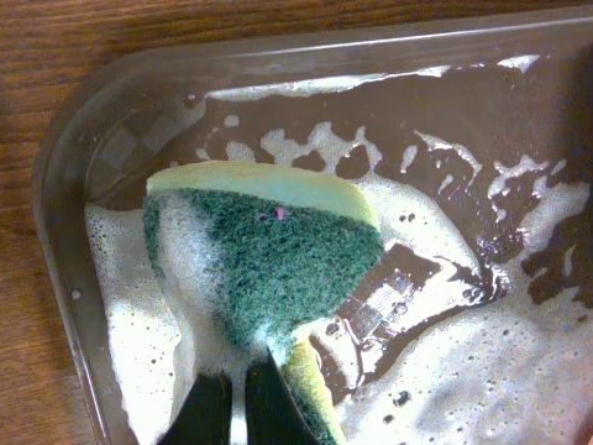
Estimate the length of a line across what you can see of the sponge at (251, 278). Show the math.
Real size: about 4.7 cm
Edges: (232, 376), (275, 165)
Apparent size = sqrt((275 - 232)^2 + (376 - 165)^2) = 215 px
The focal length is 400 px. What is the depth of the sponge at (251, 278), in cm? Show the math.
Depth = focal length * real size / apparent size = 400 * 4.7 / 215 = 8.7 cm
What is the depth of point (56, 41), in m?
0.13
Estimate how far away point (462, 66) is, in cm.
15.0
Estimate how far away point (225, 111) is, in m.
0.14
